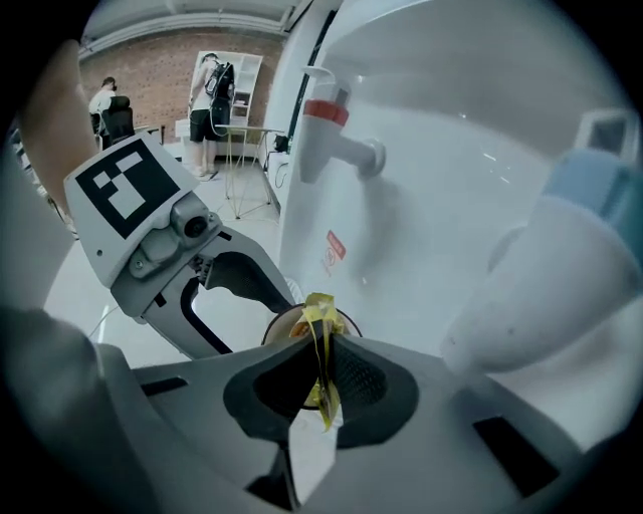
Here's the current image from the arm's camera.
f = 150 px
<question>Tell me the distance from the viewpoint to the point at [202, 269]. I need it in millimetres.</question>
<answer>116 millimetres</answer>
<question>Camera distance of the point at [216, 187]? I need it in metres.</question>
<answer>1.532 metres</answer>
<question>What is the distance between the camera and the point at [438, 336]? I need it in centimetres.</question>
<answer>6.2 centimetres</answer>
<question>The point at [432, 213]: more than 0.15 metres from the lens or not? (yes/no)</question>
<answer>no</answer>
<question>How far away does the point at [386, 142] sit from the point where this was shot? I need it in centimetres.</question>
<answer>8.3 centimetres</answer>
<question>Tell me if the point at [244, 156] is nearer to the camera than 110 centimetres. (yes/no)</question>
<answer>no</answer>
